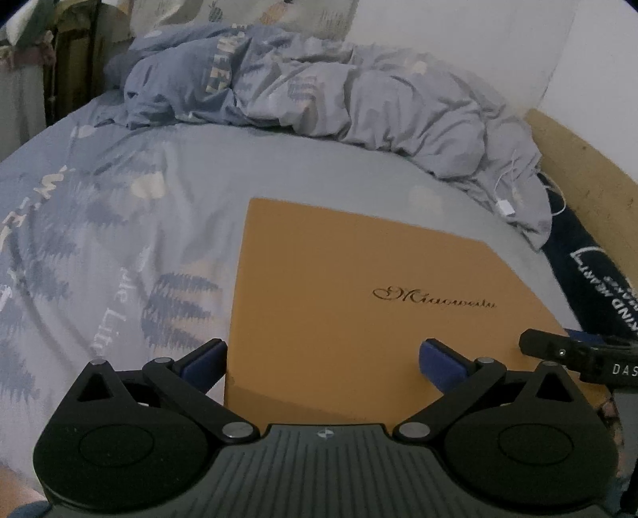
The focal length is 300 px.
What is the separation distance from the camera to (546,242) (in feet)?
2.396

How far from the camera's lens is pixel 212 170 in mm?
497

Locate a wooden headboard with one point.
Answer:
(590,167)

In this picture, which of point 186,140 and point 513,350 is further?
point 186,140

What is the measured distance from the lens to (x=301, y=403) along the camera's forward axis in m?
0.115

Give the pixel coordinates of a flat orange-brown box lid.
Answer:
(359, 303)

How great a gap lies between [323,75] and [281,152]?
29.8cm

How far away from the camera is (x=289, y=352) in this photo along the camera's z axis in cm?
13.6

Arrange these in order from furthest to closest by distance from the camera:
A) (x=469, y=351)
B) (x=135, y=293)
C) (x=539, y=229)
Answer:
(x=539, y=229) > (x=135, y=293) > (x=469, y=351)

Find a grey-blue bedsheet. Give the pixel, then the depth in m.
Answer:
(120, 247), 0.319 m

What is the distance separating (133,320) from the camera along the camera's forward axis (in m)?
0.264

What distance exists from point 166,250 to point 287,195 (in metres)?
0.238

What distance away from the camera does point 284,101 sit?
24.97 inches

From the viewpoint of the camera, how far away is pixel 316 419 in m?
0.110

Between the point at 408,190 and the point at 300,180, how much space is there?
27.1 centimetres

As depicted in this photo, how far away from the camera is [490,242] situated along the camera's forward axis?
0.629 meters

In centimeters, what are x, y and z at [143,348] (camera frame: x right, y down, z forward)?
(-18.3, 7.5, 24.8)

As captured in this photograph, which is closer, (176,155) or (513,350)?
(513,350)

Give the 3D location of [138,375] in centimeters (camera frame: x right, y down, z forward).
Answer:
(-6.3, 3.4, 8.0)

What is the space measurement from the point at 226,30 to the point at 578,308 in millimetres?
1392
